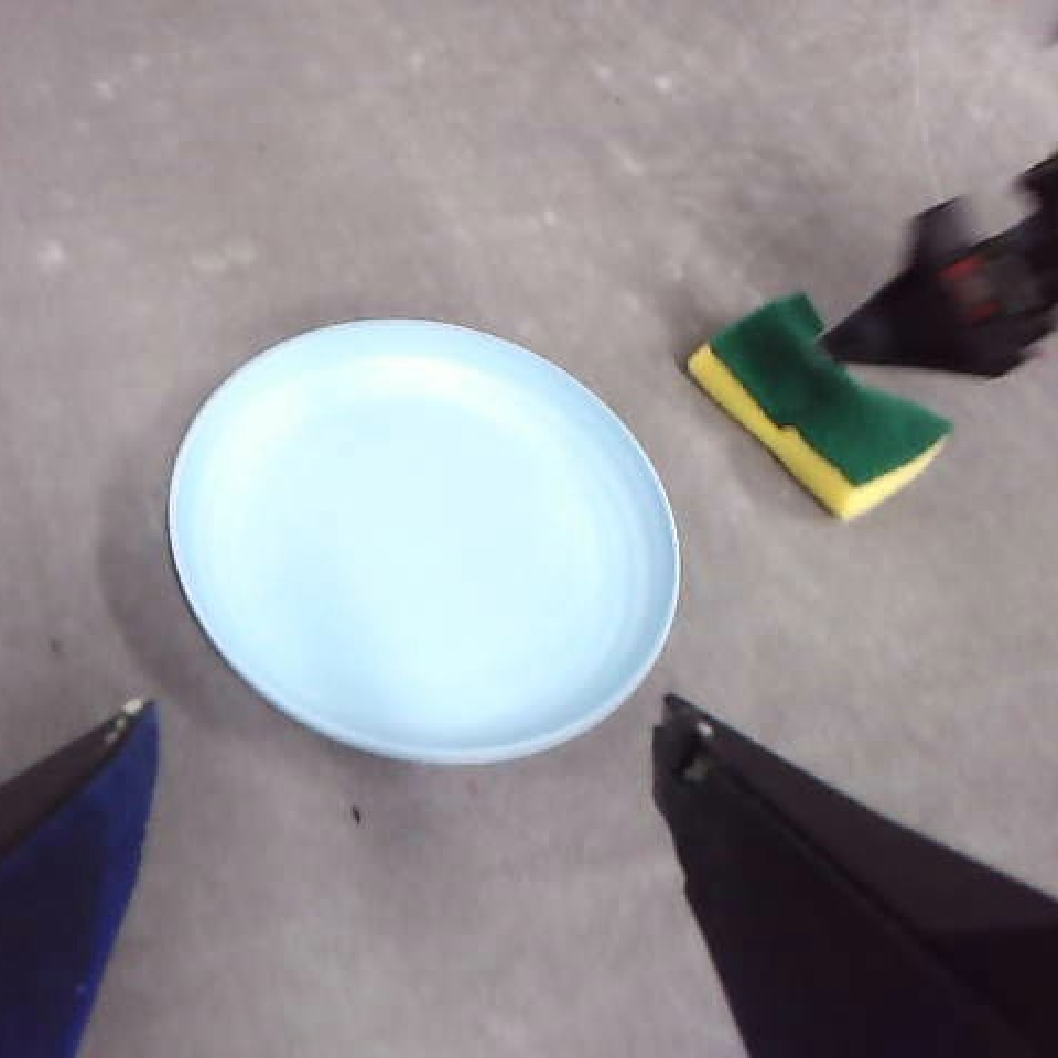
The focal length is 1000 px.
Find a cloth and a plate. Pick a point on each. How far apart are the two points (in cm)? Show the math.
Cloth: at (818, 406), depth ≈ 45.2 cm
Plate: at (424, 536), depth ≈ 40.8 cm
Offset in the image plane ≈ 18.8 cm
Depth offset = 45.2 - 40.8 = 4.4 cm
Distance = √(offset in the image plane² + depth offset²) = √(18.8² + 4.4²) = 19.3 cm
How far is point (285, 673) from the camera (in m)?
0.361
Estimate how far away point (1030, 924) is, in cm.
7.4
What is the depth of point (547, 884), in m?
0.346
